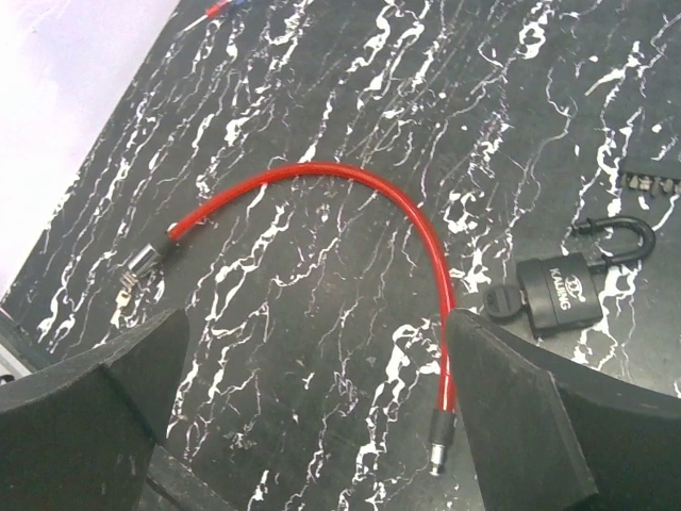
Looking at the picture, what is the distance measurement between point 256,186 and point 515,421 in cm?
46.5

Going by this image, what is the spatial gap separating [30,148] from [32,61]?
12.4 cm

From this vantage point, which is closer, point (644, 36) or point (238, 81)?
point (644, 36)

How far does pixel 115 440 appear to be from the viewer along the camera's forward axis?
9.5 cm

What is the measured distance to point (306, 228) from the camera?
0.482 meters

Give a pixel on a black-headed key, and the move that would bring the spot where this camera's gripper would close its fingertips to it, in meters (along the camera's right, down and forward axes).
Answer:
(501, 303), offset (0.133, 0.017, 0.214)

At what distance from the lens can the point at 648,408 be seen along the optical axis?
68 mm

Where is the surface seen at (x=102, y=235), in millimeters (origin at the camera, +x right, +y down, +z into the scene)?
(-320, -27, 607)

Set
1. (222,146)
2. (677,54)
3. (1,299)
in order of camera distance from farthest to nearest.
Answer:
(1,299) → (222,146) → (677,54)

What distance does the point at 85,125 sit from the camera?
0.718 m

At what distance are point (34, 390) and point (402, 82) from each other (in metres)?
0.486

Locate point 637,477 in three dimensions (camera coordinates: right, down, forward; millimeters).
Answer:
(40, 30, 62)

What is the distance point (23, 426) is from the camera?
66mm

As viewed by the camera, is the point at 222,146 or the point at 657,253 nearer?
the point at 657,253

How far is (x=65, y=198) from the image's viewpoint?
0.673 metres

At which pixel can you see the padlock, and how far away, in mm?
[563, 293], 341 mm

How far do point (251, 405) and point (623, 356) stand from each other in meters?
0.312

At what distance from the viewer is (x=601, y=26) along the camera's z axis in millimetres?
435

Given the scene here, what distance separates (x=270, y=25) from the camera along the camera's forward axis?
62.4 centimetres
